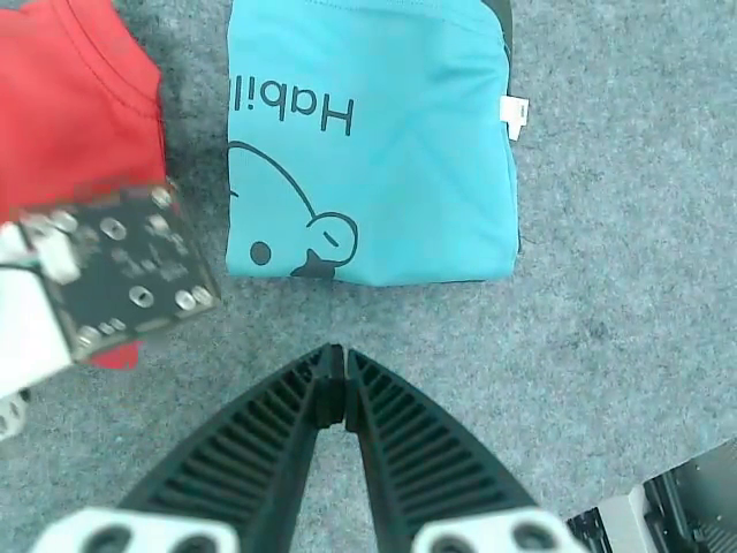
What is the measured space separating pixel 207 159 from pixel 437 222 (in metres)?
0.127

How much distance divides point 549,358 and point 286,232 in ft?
0.609

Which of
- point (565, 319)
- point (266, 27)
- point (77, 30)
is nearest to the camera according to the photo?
point (77, 30)

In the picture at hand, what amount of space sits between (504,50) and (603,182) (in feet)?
0.386

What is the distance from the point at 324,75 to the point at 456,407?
0.651 ft

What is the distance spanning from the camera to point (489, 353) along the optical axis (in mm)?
315

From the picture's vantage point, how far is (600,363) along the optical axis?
1.098 feet

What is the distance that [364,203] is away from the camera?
260mm

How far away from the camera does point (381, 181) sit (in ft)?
0.872

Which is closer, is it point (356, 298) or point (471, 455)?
point (471, 455)

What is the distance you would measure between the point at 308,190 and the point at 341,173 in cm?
2.0

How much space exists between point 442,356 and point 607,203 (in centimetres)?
15.4

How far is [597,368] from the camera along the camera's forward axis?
1.095ft

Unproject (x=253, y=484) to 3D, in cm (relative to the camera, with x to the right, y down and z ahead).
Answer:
(-2.1, 3.5, 8.8)

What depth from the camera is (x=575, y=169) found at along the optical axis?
34.1cm

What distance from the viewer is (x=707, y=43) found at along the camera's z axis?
0.381m

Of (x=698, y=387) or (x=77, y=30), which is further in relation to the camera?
(x=698, y=387)

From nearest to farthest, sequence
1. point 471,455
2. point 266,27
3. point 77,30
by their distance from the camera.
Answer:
1. point 471,455
2. point 77,30
3. point 266,27

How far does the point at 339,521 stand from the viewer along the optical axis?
0.282 m

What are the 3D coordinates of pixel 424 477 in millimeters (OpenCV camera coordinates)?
(8, 35, 90)

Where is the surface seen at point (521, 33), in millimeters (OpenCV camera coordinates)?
(92, -158, 338)

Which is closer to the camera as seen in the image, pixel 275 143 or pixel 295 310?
pixel 275 143

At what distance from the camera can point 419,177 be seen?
10.57 inches
